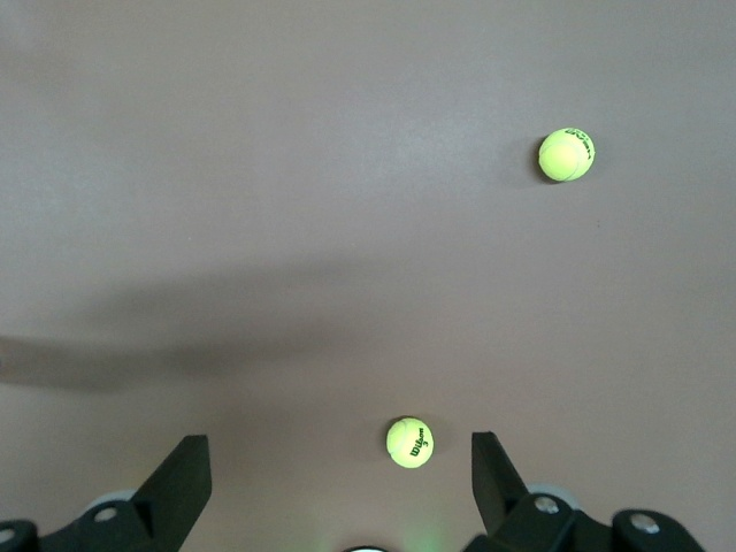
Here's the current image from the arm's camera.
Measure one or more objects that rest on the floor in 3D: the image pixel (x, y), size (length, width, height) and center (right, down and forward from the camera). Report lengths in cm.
yellow tennis ball: [566, 154]; [6.4, 5.7, 5.5]; [25.4, -15.7, 57.7] cm
yellow tennis ball: [409, 442]; [6.4, 5.8, 6.2]; [6.1, 23.7, 65.1] cm

